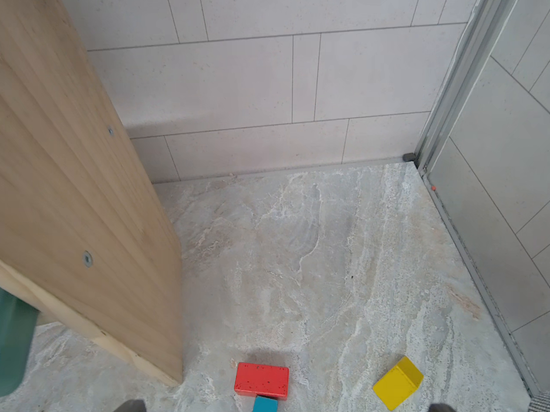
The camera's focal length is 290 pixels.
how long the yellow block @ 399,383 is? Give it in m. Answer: 0.053 m.
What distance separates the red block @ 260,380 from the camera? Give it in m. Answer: Looks like 0.323 m.
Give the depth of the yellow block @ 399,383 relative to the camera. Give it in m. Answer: The camera is 0.325 m from the yellow block @ 399,383.
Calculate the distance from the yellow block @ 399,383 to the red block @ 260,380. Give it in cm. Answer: Roughly 15.5 cm.
